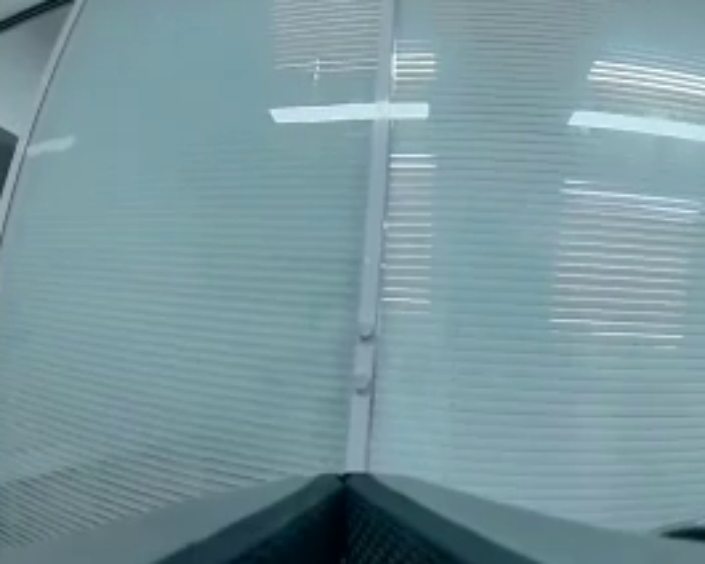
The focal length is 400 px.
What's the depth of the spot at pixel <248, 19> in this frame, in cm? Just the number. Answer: 96.2
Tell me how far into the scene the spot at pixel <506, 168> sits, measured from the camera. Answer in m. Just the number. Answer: 0.783
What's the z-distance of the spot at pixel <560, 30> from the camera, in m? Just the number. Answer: 0.825
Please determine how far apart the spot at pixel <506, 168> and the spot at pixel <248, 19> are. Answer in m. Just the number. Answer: 0.788
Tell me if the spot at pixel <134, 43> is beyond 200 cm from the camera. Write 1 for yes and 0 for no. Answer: 0
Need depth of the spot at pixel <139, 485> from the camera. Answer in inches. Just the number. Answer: 30.4
